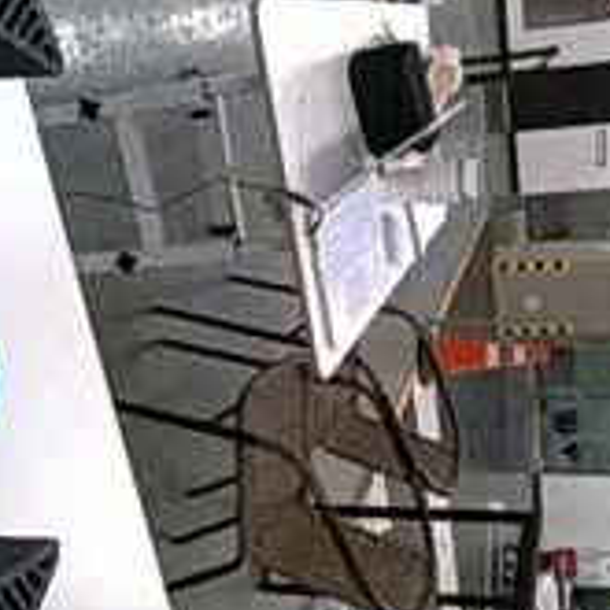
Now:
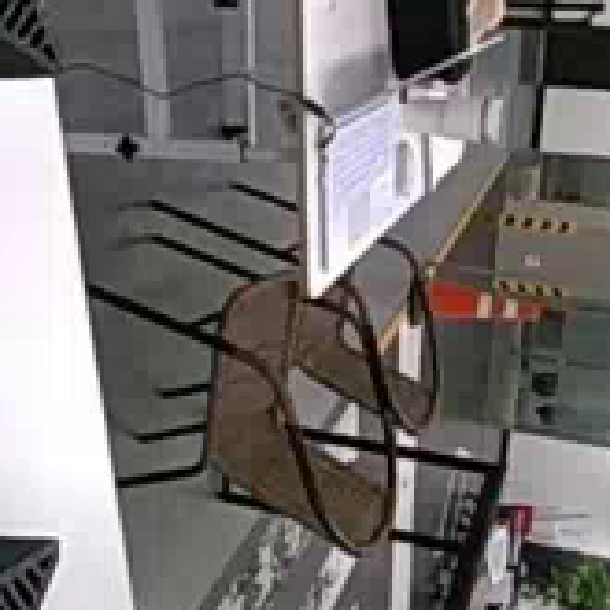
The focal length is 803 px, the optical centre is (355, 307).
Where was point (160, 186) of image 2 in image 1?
[161, 292]
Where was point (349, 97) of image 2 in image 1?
[329, 183]
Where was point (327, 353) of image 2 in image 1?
[345, 427]
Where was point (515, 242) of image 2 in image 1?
[512, 287]
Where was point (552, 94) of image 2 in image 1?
[523, 138]
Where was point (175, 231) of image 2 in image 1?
[182, 332]
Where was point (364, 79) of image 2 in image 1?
[340, 163]
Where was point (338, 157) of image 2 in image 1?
[328, 239]
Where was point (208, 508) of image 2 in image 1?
[253, 601]
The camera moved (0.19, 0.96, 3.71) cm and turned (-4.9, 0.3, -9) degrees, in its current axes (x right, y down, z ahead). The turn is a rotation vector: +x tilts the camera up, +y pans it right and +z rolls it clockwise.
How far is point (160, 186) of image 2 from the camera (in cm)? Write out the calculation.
Match in image 1: (161, 292)
Lens distortion: small
Without the rotation = (161, 292) rotated by (4.9, -0.3, 9) degrees = (165, 192)
Shift in y = 192 - 186 = 6 px, too small to triangulate
Depth: about 213.1 cm
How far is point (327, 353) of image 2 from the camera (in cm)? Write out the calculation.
Match in image 1: (345, 427)
Lens distortion: small
Without the rotation = (345, 427) rotated by (4.9, -0.3, 9) degrees = (328, 354)
Shift in x = 328 - 327 = 1 px, too small to triangulate
Depth: about 224.3 cm
